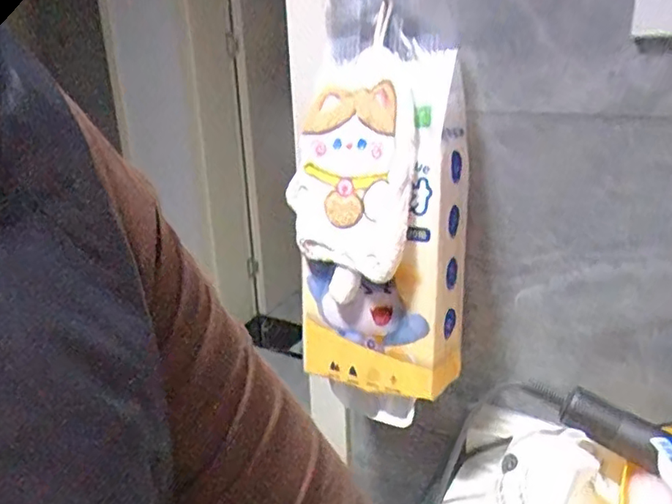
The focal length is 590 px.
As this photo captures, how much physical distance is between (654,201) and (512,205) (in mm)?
133

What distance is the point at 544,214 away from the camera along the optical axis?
1.907 ft

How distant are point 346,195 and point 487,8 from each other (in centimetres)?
21.4

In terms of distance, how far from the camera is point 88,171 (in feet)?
0.649

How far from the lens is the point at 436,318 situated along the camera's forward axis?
0.580 metres

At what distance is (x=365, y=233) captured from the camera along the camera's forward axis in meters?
0.574

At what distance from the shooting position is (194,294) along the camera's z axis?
25.0 centimetres

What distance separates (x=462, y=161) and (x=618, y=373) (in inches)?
10.74

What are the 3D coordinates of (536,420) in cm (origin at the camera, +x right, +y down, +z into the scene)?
(22.3, 18.8, 65.4)

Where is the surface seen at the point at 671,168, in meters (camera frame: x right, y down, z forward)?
(0.330, -0.082, 0.577)

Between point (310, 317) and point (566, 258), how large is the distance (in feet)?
0.901

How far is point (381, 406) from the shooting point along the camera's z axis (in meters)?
0.643

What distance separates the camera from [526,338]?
651 millimetres

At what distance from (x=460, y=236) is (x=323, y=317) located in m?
0.169

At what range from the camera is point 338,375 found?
25.51 inches

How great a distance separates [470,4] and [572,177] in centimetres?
19.0

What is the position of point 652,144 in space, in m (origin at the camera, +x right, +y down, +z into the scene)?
(0.300, -0.101, 0.555)

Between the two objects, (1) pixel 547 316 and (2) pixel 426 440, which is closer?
(1) pixel 547 316

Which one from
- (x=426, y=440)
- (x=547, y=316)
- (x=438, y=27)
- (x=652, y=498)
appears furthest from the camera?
(x=426, y=440)

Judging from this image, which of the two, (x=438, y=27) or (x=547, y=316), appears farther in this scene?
(x=547, y=316)

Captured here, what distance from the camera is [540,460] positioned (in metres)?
0.566

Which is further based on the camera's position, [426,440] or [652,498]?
[426,440]

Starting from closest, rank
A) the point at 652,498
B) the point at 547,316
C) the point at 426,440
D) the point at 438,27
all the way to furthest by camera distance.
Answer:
the point at 652,498 → the point at 438,27 → the point at 547,316 → the point at 426,440
